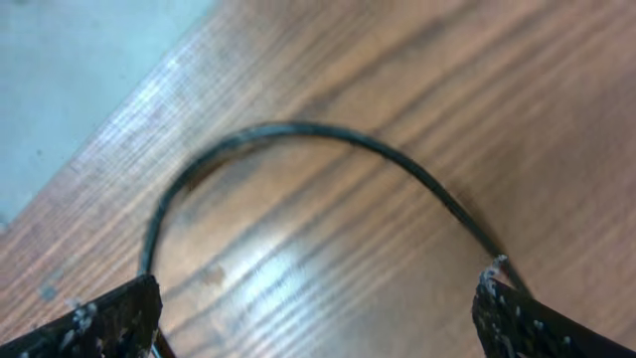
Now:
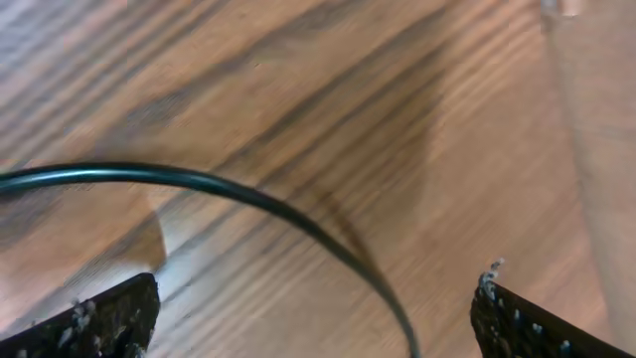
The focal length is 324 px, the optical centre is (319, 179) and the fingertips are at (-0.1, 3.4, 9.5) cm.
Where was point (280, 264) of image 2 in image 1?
[405, 231]
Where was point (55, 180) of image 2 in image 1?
[264, 133]
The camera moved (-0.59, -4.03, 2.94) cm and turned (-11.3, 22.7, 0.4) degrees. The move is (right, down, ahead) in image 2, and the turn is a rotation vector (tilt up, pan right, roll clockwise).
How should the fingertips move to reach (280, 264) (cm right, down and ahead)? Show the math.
Same point in image 1: (405, 231)
Lens distortion: small
Without the rotation = (405, 231) rotated by (11.3, -22.7, -0.4) degrees = (274, 165)
Disparity in y = 165 - 264 = -99 px
Pixels from centre = 165 - 179 = -14 px
Depth = (focal length × move down - pixels from centre × move ahead) / disparity = (324 × (-4.03) - (-14) × 2.94) / (-99) = (-1305.72 - (-41.16)) / (-99) = -1264.56 / (-99) = 12.8 cm
Right of the camera = (x - centre x) × depth / focal length = (280 - 319) × 12.8 / 324 = -1.5 cm
Down from the camera = (y - centre y) × depth / focal length = (264 - 179) × 12.8 / 324 = 3.4 cm
Offset = (right, down, depth) - fingertips = (-1.5, 3.4, 12.8) - (-0.1, 3.4, 9.5) = (-1.4, 0.0, 3.3) cm
Between the fingers? no
